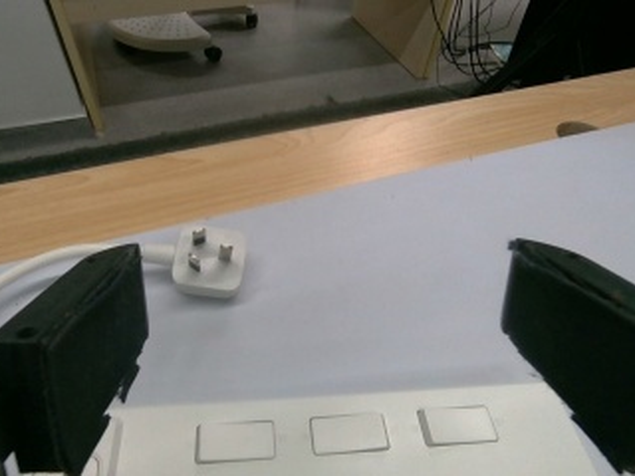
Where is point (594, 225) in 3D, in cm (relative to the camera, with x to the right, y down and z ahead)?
(18.3, -0.9, 30.2)

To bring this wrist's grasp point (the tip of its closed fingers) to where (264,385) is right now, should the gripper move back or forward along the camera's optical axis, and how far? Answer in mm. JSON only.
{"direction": "forward", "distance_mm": 90}

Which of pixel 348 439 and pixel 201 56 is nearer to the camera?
pixel 348 439

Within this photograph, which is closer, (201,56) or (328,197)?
(328,197)

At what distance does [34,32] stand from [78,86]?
0.556ft

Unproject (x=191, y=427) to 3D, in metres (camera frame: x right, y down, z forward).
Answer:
(-0.049, 0.074, 0.164)

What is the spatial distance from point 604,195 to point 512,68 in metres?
1.252

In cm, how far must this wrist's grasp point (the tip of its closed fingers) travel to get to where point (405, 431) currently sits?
9.8

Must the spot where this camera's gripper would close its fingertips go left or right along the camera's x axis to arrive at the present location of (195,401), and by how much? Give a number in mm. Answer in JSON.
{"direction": "left", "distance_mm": 56}

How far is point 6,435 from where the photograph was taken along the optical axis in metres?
0.057

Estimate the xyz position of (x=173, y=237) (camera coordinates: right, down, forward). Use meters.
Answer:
(-0.086, -0.001, 0.252)

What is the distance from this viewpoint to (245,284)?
0.240 m

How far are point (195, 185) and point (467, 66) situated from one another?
165.1 cm

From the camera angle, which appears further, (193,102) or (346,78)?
(346,78)

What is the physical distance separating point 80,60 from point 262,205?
1134 mm

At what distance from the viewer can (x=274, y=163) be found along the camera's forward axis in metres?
0.342

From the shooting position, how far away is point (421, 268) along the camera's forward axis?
26.1cm

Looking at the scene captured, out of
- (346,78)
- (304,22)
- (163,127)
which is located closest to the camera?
(163,127)

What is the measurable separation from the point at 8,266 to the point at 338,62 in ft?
5.434

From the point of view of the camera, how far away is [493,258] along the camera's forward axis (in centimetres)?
27.3

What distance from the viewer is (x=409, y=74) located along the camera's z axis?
1.696 meters

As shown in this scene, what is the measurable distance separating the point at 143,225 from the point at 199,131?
113.4cm

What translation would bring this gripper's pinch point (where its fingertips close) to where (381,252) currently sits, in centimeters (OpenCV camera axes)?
(3.9, 0.2, 15.2)

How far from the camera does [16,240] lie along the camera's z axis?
266 mm

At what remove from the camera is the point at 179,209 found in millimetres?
299

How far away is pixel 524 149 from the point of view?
35.0 centimetres

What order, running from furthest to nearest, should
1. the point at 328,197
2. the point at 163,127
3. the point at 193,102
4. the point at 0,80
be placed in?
the point at 193,102 > the point at 163,127 > the point at 0,80 > the point at 328,197
